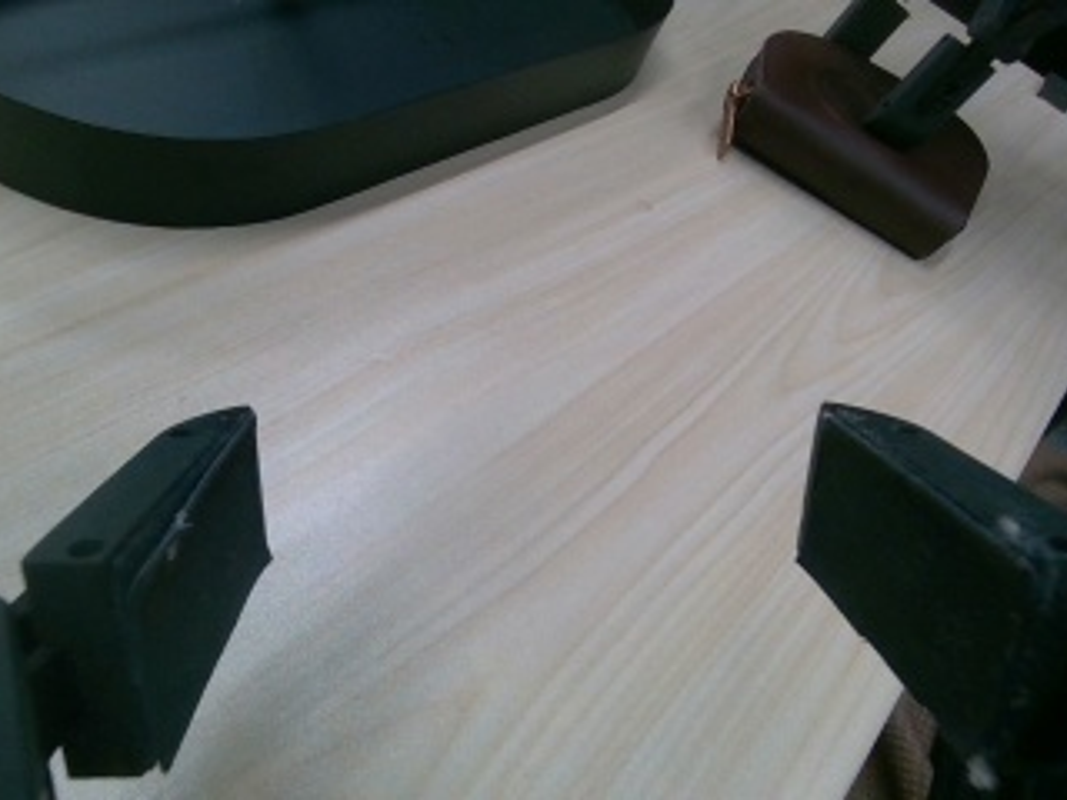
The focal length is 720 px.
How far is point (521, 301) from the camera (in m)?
0.214
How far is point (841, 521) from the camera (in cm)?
8.7
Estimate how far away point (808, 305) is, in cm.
25.3
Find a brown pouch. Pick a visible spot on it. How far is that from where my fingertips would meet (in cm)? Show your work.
Where the fingertips would meet: at (529, 441), depth ≈ 11.2 cm
Brown pouch: at (805, 95), depth ≈ 28.5 cm
Ahead = object depth - fingertip depth = 28.5 - 11.2 = 17.3 cm
Right of the fingertips ≈ 12.6 cm
Down from the fingertips ≈ -12.7 cm
Distance = √(ahead² + right² + down²) = √(17.3² + 12.6² + (-12.7)²) = 24.9 cm
